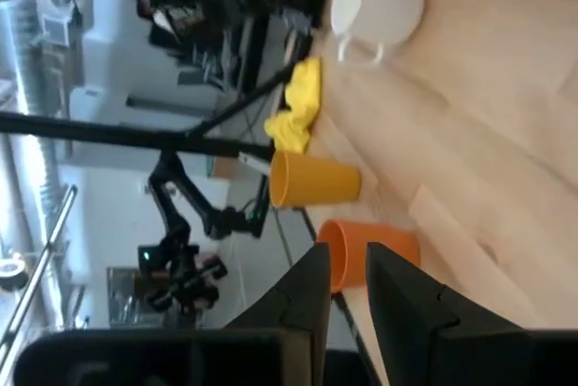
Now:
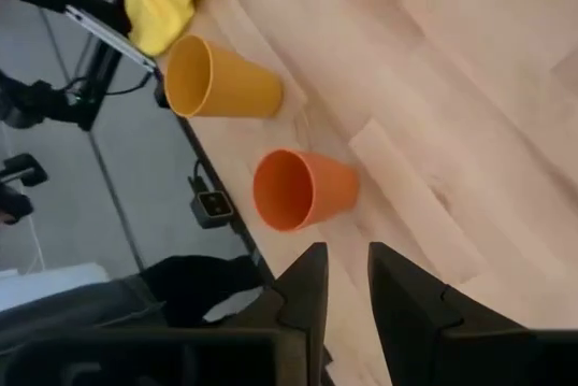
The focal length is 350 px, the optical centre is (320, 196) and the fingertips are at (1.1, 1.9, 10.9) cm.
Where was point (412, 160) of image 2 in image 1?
[457, 216]
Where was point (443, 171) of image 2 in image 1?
[485, 221]
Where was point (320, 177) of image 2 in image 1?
[358, 237]
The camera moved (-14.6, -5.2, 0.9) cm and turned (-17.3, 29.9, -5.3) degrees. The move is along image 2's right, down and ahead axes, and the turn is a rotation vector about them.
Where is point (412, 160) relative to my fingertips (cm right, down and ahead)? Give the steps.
In image 1: (457, 216)
Lens distortion: small
Without the rotation = (457, 216) rotated by (17.3, -29.9, 5.3) degrees = (270, 112)
Disparity in x = 270 - 412 = -142 px
Pixels from centre = 270 - 320 = -50 px
Depth = (focal length × move right - pixels from centre × move ahead) / disparity = (350 × (-14.6) - (-50) × 0.9) / (-142) = (-5110 - (-45)) / (-142) = -5065 / (-142) = 35.7 cm
Right of the camera = (x - centre x) × depth / focal length = (412 - 320) × 35.7 / 350 = 9.4 cm
Down from the camera = (y - centre y) × depth / focal length = (160 - 196) × 35.7 / 350 = -3.7 cm
From the fingertips = (right, down, depth) - fingertips = (9.4, -3.7, 35.7) - (1.1, 1.9, 10.9) = (8.3, -5.6, 24.8) cm
Between the fingers? no
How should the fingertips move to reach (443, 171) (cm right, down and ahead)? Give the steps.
In image 1: (485, 221)
Lens distortion: small
Without the rotation = (485, 221) rotated by (17.3, -29.9, 5.3) degrees = (294, 120)
Disparity in x = 294 - 443 = -149 px
Pixels from centre = 294 - 320 = -26 px
Depth = (focal length × move right - pixels from centre × move ahead) / disparity = (350 × (-14.6) - (-26) × 0.9) / (-149) = (-5110 - (-23.4)) / (-149) = -5086.6 / (-149) = 34.1 cm
Right of the camera = (x - centre x) × depth / focal length = (443 - 320) × 34.1 / 350 = 12.0 cm
Down from the camera = (y - centre y) × depth / focal length = (171 - 196) × 34.1 / 350 = -2.4 cm
From the fingertips = (right, down, depth) - fingertips = (12.0, -2.4, 34.1) - (1.1, 1.9, 10.9) = (10.9, -4.3, 23.2) cm
Between the fingers? no
